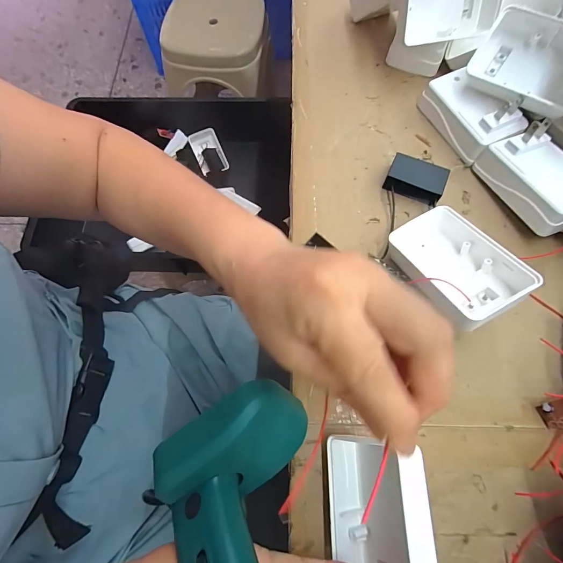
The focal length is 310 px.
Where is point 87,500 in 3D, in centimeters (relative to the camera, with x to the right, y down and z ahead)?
(-16.3, 18.4, 26.3)

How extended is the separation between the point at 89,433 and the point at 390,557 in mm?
251

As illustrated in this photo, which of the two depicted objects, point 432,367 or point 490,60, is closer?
point 432,367

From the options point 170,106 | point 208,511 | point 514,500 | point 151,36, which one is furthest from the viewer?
point 151,36

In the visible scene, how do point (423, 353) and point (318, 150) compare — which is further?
point (318, 150)

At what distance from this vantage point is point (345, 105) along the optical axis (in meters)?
0.316

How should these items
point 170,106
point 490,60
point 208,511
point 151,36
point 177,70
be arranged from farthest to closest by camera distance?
point 151,36 → point 177,70 → point 170,106 → point 490,60 → point 208,511

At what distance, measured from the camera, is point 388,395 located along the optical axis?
0.119m

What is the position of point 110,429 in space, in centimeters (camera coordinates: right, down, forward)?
(-15.7, 13.6, 28.7)

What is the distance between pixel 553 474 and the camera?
0.207m

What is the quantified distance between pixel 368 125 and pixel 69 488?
1.375 feet

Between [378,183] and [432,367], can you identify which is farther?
[378,183]

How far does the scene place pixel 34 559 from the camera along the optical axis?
0.239 m

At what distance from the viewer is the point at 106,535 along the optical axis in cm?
26.8

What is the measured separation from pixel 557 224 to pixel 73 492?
0.440m

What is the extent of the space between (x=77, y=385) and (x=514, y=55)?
1.564ft

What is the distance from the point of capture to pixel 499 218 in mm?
270

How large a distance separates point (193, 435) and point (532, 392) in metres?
0.234

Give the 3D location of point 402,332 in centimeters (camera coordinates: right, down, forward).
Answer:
(4.8, 2.0, 12.4)

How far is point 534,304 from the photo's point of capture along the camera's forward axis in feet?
0.795

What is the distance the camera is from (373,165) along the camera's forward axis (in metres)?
0.291

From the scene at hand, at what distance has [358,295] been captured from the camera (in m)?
0.126
